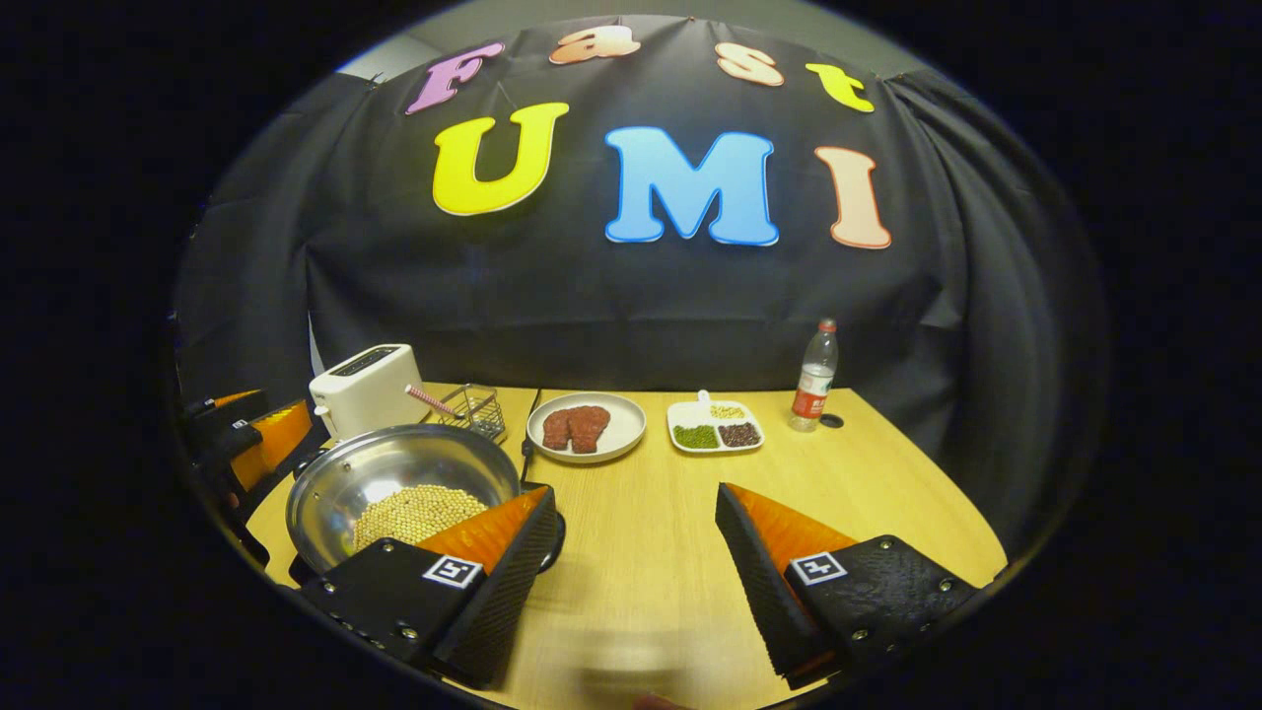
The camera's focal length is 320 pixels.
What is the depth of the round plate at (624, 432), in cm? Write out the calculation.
Physical size ≈ 20.7 cm
Edges: (526, 427), (645, 427)
Size in the image = 645 - 526 = 119 px
Distance from the camera = focal length · physical size / size in the image = 320 · 20.7 / 119 = 55.7 cm
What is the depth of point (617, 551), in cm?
29.8
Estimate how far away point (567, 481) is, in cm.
41.8
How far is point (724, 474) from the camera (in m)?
0.424
